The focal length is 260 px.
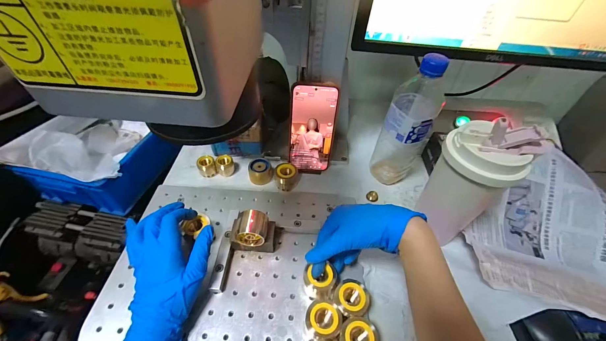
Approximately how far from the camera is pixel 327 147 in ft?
1.52

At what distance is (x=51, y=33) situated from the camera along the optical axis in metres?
0.10

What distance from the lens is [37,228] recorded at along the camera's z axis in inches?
26.05

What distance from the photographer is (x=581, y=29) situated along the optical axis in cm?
36.8

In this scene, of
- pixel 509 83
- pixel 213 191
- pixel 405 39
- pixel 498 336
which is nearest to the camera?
pixel 498 336

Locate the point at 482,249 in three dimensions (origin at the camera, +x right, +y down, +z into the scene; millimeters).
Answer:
(254, 112, 368)

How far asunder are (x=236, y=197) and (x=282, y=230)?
0.337 feet

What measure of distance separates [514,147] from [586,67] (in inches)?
12.20

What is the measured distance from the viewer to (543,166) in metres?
0.41

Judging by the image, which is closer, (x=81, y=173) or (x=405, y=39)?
(x=405, y=39)

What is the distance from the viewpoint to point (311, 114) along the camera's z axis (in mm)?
426

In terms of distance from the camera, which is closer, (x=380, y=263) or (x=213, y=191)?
(x=380, y=263)

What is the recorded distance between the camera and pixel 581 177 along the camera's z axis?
41.6cm

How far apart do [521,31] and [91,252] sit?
101.1 cm

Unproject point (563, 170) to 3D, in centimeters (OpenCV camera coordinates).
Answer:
(41.6, -0.1, 41.6)

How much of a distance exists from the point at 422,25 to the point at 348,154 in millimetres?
248

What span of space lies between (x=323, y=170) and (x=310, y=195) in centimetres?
6.6

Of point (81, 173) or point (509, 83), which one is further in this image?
point (509, 83)

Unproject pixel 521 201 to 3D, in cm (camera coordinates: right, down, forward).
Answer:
(33.9, 4.8, 40.3)

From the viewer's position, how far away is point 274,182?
46.7 centimetres

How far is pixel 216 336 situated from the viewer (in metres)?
0.31

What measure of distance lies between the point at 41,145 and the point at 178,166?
428mm

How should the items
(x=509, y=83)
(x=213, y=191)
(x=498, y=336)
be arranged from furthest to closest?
(x=509, y=83)
(x=213, y=191)
(x=498, y=336)
